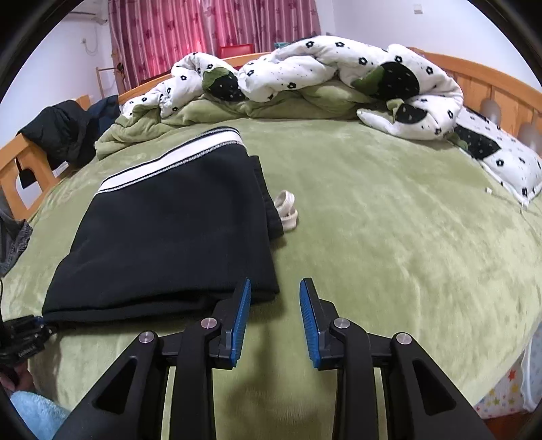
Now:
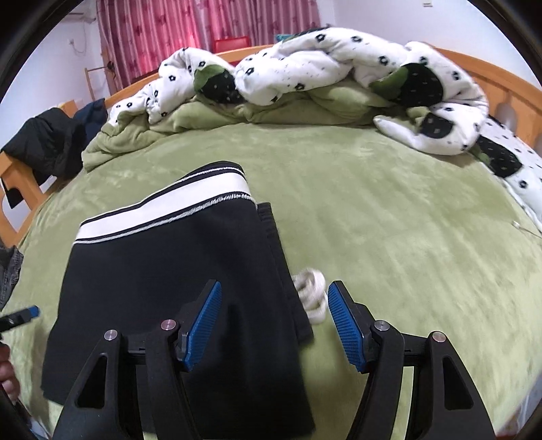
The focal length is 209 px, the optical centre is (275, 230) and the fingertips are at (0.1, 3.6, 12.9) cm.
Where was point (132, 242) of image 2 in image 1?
[150, 184]
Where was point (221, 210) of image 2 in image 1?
[221, 151]
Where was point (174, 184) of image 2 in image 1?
[188, 141]
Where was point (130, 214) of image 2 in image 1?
[149, 166]
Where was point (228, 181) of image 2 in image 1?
[228, 135]
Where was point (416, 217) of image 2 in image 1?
[381, 174]
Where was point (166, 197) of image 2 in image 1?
[181, 150]
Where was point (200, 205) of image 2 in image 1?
[207, 149]
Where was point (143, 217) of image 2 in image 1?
[161, 165]
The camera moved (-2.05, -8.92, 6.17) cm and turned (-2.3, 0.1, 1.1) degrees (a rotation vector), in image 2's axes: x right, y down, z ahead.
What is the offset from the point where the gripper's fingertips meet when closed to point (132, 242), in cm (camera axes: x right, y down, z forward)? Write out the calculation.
In image 1: (150, 184)
Lens distortion: too large to triangulate
Depth ≈ 18.2 cm
Right of the camera ≈ -15.0 cm
Down from the camera ≈ 1.3 cm
Offset = (right, down, depth) - fingertips = (-15.0, 1.3, 18.2) - (0.1, 3.6, 12.9) = (-15.1, -2.3, 5.3) cm
If I closed now, would that point be between the fingertips? no
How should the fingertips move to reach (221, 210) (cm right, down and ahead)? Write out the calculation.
In image 1: (221, 151)
Lens distortion: too large to triangulate
Depth ≈ 17.7 cm
Right of the camera ≈ -4.7 cm
Down from the camera ≈ -1.8 cm
Offset = (right, down, depth) - fingertips = (-4.7, -1.8, 17.7) - (0.1, 3.6, 12.9) = (-4.8, -5.4, 4.8) cm
If I closed now, would that point be between the fingertips? no
